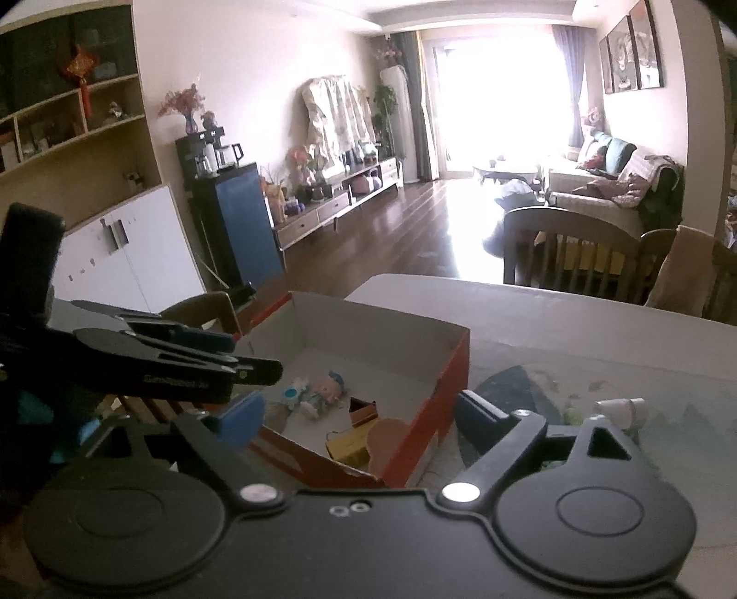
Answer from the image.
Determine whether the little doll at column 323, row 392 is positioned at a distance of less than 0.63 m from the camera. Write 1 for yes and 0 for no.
1

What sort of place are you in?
A home's living and dining area

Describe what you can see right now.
A dark gripper is in front of a table holding an open red-edged box with a small doll and other little items inside, with a living room and a bright window beyond.

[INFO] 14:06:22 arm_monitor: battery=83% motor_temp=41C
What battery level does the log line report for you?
The log line reports my battery level as 83%.

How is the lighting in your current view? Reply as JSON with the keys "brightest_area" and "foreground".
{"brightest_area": "the window at the far end, which is overexposed", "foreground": "dim"}

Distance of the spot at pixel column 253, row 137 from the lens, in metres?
2.48 m

